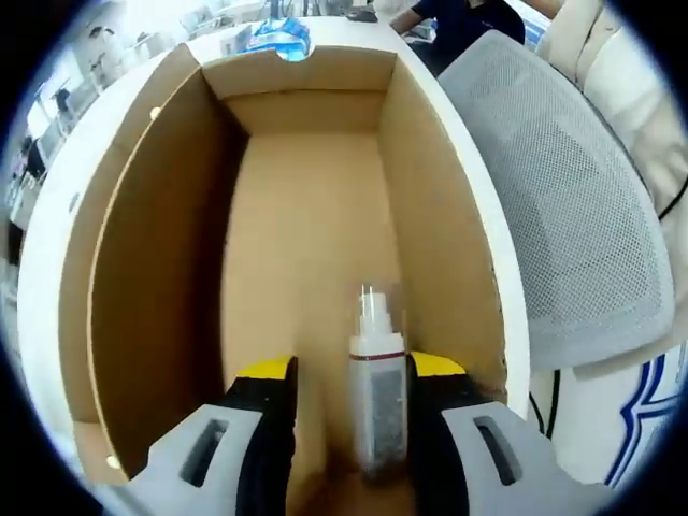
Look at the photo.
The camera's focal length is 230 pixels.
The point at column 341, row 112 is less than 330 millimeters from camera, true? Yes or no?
yes
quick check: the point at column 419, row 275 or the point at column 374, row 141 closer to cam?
the point at column 419, row 275
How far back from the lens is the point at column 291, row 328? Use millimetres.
about 132 millimeters
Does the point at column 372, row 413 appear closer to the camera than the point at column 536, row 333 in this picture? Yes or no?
yes
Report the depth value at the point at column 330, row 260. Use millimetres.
about 149 millimeters
